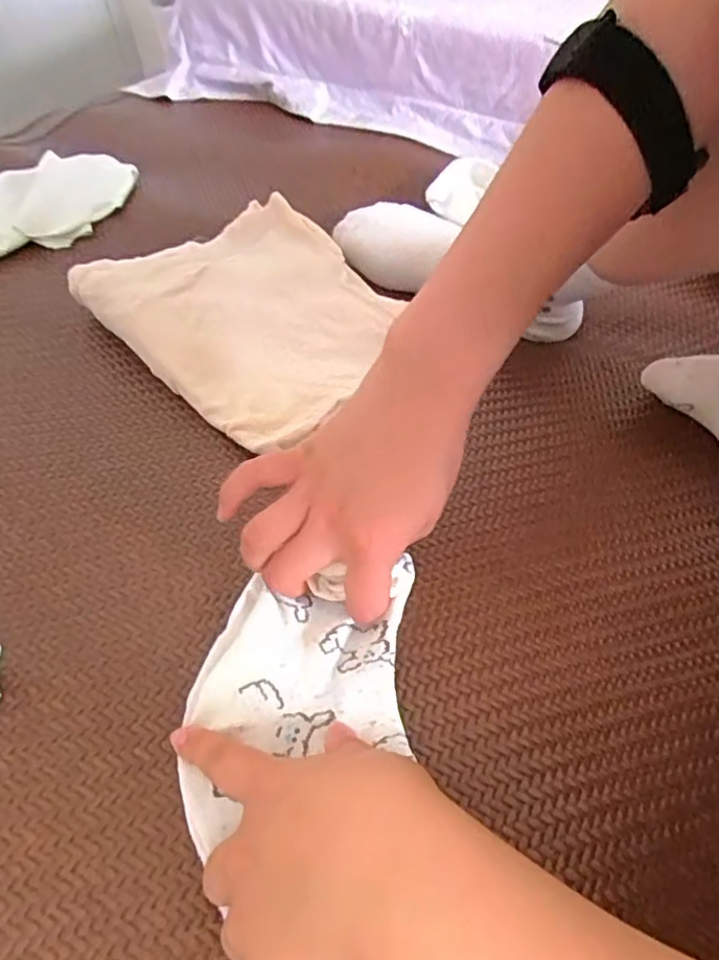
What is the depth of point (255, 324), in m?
0.431
